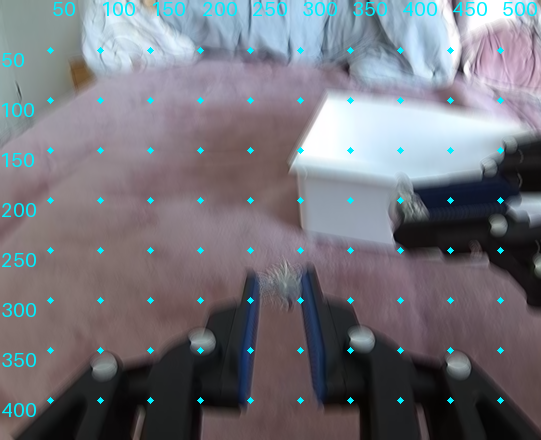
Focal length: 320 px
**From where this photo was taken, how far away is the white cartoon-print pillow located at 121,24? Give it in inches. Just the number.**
26.7

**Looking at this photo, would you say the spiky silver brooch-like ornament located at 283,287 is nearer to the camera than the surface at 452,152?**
Yes

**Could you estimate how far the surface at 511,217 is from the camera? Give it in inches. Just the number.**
3.9

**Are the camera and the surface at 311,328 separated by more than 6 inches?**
No

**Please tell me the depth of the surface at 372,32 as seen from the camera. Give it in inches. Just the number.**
26.4

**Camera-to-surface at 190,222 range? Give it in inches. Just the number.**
14.0

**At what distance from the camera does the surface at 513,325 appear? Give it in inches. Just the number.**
8.7

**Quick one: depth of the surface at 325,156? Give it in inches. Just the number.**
16.5

